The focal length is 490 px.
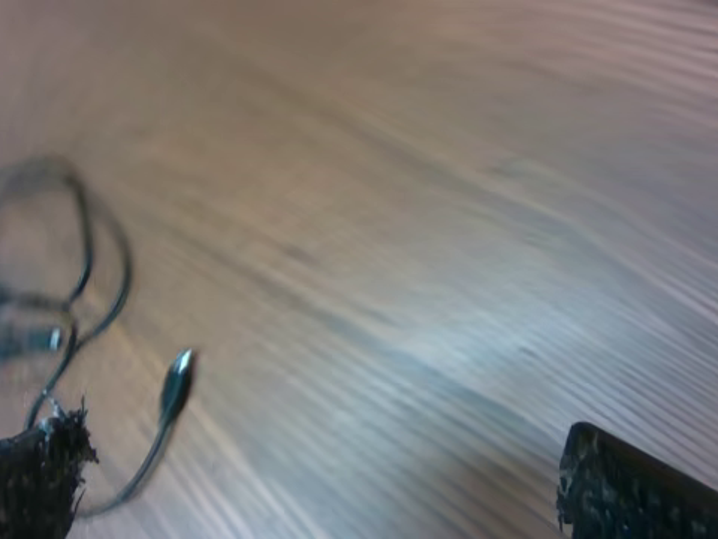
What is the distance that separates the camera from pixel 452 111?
0.314 metres

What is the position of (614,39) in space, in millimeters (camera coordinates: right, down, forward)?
(152, -137, 297)

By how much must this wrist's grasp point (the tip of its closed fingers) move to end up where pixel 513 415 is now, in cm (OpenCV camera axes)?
(8.8, 4.3, 16.7)

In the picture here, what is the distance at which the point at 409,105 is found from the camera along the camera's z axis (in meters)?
0.324

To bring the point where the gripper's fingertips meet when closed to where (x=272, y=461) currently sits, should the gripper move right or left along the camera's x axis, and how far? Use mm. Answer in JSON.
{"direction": "left", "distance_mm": 46}

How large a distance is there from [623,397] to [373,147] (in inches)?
8.01

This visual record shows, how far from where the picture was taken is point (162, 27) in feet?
1.339

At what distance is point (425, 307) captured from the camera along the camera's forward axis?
0.288 m

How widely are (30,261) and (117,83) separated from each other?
0.169 m

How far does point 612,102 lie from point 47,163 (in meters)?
0.436

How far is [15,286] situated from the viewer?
1.254 feet

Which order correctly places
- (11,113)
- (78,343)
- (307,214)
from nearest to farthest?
(307,214)
(78,343)
(11,113)

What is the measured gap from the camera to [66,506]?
85 mm

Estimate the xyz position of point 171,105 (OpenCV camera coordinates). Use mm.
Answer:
(-152, -133, 382)

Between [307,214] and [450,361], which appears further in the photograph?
[307,214]

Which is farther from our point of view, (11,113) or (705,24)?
(11,113)

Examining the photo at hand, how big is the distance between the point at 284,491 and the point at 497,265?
0.592 feet

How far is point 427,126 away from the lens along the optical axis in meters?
0.317

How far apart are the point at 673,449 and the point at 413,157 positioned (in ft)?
0.684

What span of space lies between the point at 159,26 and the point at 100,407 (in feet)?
1.049

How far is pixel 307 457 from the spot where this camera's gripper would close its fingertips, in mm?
206

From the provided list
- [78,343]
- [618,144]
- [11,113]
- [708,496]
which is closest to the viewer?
[708,496]

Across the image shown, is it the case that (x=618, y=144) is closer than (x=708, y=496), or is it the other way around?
(x=708, y=496)

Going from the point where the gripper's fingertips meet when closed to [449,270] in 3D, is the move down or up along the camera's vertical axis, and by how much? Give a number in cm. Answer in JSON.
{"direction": "up", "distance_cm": 3.4}

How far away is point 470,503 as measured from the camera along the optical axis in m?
0.257

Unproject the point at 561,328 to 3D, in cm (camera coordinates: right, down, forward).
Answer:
(10.8, 3.2, 26.6)

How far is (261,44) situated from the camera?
0.372 m
